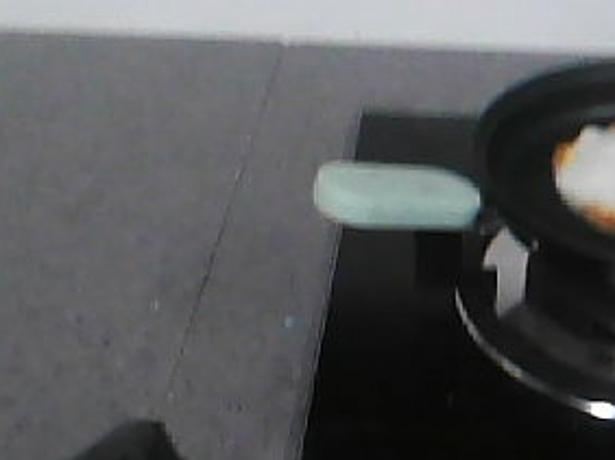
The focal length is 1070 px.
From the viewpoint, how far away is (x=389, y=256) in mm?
526

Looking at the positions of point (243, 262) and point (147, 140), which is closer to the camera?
point (243, 262)

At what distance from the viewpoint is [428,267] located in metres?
0.47

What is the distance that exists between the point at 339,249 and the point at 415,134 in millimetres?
120

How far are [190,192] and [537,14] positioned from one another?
272mm

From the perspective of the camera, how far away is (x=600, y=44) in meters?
0.71

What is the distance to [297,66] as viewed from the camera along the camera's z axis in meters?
0.70

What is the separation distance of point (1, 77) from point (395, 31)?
248 millimetres

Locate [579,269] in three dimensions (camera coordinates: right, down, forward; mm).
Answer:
(103, 15, 399)

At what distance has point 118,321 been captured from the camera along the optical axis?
50.4cm

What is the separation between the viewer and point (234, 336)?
1.611 feet

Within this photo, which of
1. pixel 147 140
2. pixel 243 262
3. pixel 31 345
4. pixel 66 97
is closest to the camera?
pixel 31 345

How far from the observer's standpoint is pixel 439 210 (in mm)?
387

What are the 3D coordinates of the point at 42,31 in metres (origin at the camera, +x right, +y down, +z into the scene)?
(-0.172, -0.131, 0.754)

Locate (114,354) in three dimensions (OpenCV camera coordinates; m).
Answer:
(-0.083, 0.055, 0.487)

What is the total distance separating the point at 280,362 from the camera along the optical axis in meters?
0.47

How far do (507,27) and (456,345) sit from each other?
0.31 meters

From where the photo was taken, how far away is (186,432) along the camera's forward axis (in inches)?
17.51

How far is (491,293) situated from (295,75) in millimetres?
265

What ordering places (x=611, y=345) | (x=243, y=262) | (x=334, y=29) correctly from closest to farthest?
(x=611, y=345)
(x=243, y=262)
(x=334, y=29)

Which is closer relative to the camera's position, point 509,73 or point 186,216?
point 186,216

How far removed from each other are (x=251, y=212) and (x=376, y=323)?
0.371ft
